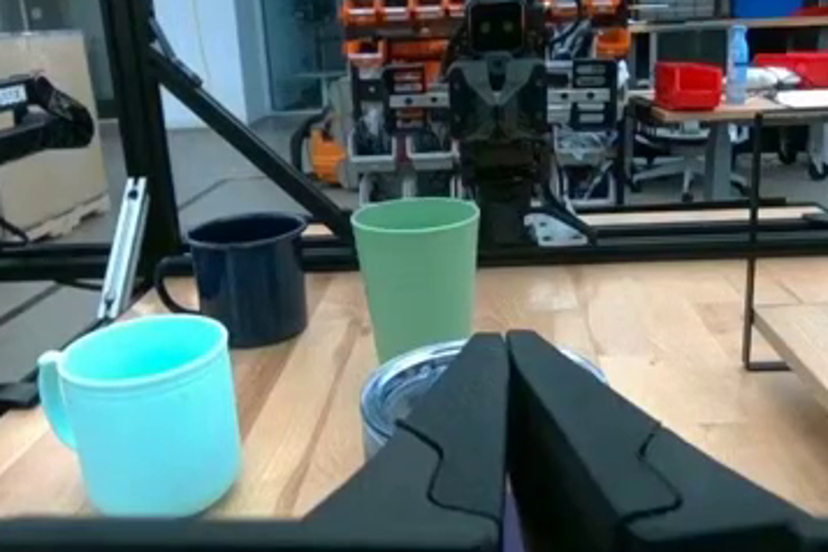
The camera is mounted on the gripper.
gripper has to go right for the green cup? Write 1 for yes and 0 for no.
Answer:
0
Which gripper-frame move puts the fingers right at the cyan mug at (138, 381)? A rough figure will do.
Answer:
6 inches left, 5 inches down and 8 inches forward
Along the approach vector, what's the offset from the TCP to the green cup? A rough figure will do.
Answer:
13 inches
